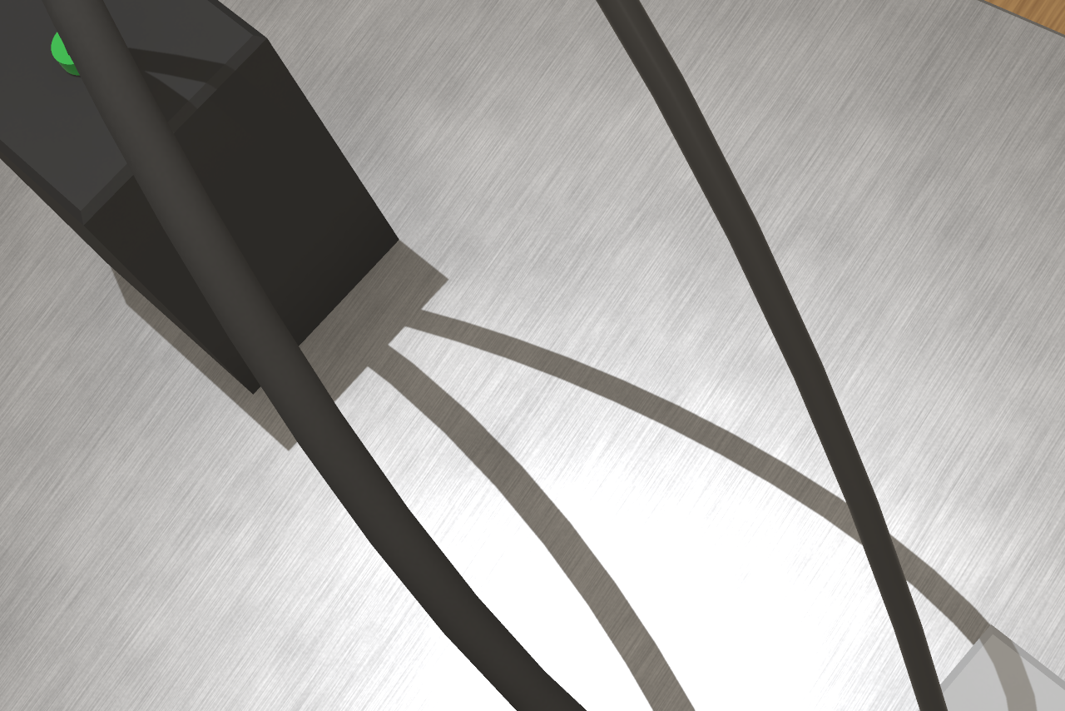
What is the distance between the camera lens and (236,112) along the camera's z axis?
1.436ft

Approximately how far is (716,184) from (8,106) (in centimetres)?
23.1

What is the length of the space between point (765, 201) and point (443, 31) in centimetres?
11.9

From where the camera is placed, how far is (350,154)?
547mm

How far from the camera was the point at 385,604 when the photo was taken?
489mm

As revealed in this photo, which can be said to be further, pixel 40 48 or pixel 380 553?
pixel 40 48

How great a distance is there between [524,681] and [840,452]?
6.7cm

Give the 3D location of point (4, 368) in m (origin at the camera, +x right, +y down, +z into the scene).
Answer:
(-0.160, 0.004, 0.545)

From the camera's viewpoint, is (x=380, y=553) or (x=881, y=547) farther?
(x=881, y=547)

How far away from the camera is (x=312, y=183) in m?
0.479

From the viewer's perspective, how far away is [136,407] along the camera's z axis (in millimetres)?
529

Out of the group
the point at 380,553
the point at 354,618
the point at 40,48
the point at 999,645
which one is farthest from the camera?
the point at 354,618

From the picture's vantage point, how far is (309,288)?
50.9cm

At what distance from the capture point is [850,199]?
50.4 cm

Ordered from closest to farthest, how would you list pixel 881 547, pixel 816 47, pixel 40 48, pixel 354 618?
pixel 881 547, pixel 40 48, pixel 354 618, pixel 816 47

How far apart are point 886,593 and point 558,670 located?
0.520 ft

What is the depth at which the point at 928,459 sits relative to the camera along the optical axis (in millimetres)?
471

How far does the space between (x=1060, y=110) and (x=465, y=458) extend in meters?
0.192

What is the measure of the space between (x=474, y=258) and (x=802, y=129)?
0.102 meters

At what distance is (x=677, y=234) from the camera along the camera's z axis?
0.512 meters

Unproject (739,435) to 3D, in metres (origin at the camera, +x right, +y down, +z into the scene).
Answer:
(0.056, 0.022, 0.485)

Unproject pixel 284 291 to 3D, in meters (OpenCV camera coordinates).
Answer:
(-0.069, -0.018, 0.500)

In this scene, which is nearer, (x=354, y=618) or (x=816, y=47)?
(x=354, y=618)
